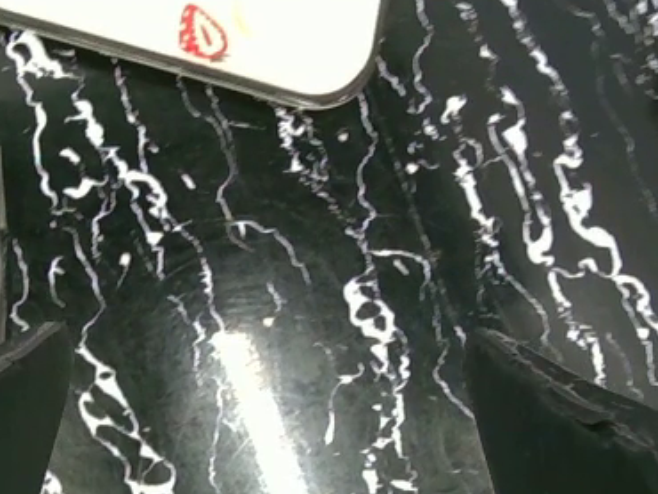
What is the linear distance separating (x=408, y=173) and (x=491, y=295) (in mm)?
95

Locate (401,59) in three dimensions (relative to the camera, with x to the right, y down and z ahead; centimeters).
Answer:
(4.7, -12.4, 46.3)

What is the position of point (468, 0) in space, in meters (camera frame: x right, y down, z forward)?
(0.095, -0.170, 0.486)

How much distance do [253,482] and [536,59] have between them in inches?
13.37

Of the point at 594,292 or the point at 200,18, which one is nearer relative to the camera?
the point at 200,18

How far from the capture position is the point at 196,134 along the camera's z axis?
414 millimetres

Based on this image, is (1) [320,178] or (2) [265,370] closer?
(2) [265,370]

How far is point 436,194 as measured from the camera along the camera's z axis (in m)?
0.454

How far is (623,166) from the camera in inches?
19.66

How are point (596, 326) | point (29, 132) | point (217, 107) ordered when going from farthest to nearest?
point (596, 326) → point (217, 107) → point (29, 132)

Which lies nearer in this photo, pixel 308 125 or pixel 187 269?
pixel 187 269

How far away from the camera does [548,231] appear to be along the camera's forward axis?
0.473m

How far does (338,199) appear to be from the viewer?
1.422 feet

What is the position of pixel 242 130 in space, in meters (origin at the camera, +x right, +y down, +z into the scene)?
(-0.053, -0.071, 0.423)

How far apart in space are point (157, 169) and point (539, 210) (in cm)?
25.2

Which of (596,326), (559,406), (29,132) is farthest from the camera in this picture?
(596,326)

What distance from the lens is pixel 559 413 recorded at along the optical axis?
10.5 centimetres

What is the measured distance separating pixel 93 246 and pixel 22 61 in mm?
117

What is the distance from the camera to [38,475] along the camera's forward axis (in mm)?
128

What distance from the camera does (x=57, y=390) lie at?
0.135 m

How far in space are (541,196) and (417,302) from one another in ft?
0.386

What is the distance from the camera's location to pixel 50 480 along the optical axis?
1.177ft

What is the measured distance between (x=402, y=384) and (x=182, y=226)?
0.163 m
